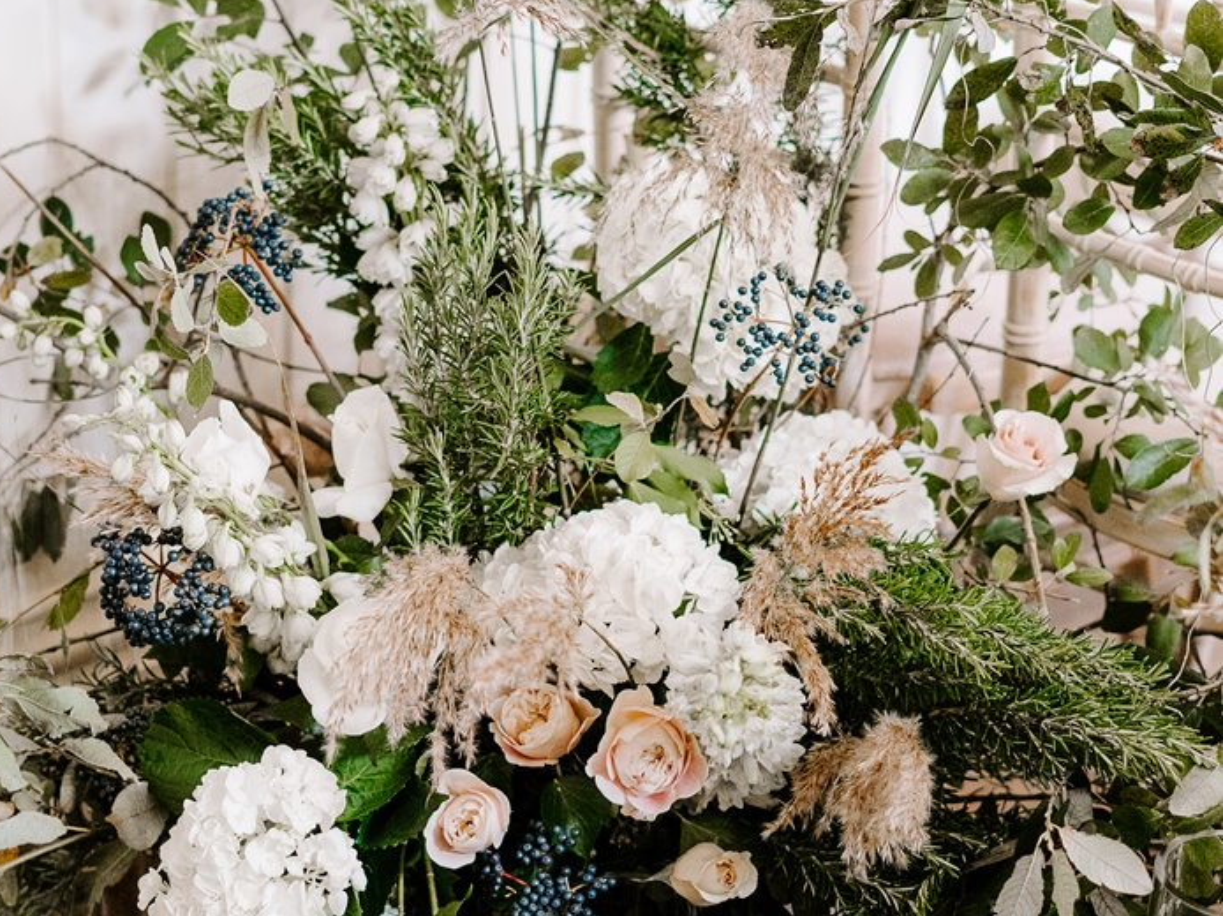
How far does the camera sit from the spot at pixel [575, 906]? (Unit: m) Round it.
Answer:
2.1
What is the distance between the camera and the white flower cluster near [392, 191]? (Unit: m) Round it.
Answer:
2.3
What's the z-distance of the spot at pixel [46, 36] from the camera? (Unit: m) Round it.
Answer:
2.5
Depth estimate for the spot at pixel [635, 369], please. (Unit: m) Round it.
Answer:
2.2
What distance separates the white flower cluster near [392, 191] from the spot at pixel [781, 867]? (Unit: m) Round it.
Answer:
0.5
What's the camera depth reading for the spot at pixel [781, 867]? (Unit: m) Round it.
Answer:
2.1
